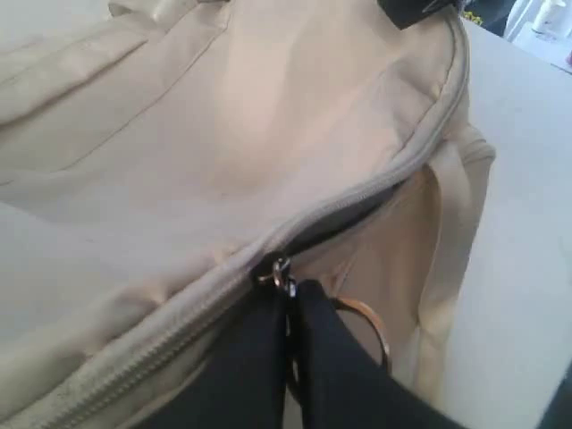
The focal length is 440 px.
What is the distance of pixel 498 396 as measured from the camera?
29.7cm

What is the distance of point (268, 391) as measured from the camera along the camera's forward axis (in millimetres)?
69

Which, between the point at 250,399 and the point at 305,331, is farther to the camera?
the point at 305,331

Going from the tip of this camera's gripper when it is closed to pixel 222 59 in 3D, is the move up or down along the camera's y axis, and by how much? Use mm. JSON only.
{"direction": "up", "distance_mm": 143}

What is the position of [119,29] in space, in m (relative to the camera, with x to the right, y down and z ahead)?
(-0.148, -0.149, 0.399)

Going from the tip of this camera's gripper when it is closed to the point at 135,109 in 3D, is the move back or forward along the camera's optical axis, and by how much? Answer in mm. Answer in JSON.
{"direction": "forward", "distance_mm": 225}

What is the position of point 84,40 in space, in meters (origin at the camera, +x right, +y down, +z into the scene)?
(-0.173, -0.133, 0.384)

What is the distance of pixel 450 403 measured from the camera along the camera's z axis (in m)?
0.288

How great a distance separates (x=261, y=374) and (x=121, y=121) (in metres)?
0.300

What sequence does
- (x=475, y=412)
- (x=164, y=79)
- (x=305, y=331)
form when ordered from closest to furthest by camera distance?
1. (x=305, y=331)
2. (x=475, y=412)
3. (x=164, y=79)

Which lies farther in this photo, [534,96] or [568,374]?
[534,96]

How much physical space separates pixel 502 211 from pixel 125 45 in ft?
1.216

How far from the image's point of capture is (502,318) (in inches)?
13.27

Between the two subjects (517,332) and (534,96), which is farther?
(534,96)

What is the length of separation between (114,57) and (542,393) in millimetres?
413

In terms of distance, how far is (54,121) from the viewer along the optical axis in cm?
32.9

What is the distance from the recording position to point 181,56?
1.225ft

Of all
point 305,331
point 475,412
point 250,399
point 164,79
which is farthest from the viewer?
point 164,79

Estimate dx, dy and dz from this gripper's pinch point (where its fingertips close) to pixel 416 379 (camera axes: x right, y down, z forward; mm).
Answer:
(85, 89, 171)

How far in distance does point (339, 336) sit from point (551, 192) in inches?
17.06

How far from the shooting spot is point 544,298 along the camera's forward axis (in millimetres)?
354

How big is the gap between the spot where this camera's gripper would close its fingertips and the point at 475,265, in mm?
293

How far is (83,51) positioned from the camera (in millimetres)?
373

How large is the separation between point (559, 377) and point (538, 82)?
15.90 inches

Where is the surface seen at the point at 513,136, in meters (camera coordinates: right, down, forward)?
(0.253, -0.064, 0.490)

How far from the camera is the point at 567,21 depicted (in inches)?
67.59

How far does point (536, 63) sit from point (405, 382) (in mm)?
517
